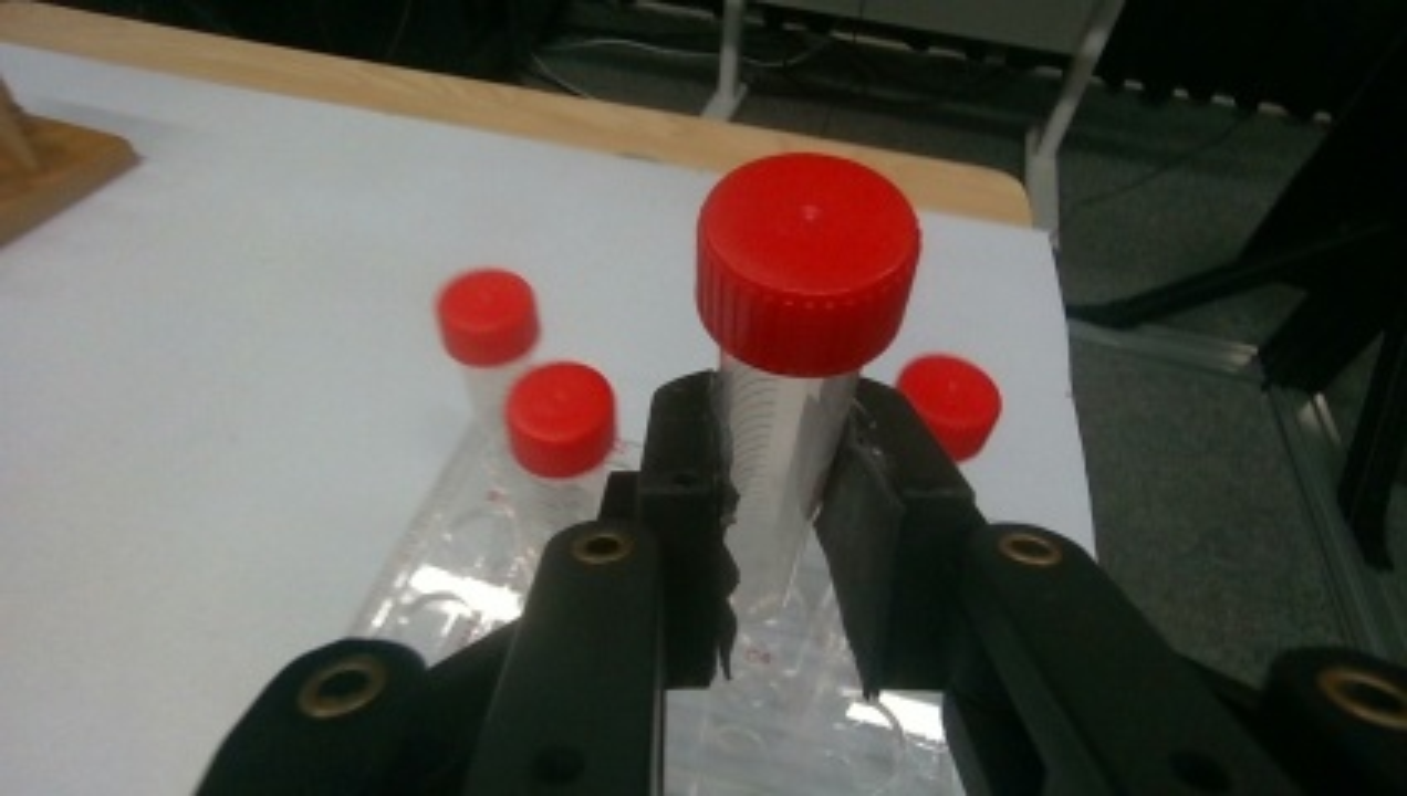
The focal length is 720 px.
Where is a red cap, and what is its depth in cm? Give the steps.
Position in the image: (808, 223)
Edges: (808, 154), (808, 376)
Apparent span = 376 - 154 = 222 px
Real span ≈ 1.8 cm
Depth = focal length · real span / apparent span = 720 · 1.8 / 222 = 5.8 cm
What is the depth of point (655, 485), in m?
0.075
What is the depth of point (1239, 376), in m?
1.227
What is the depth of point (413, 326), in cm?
32.6
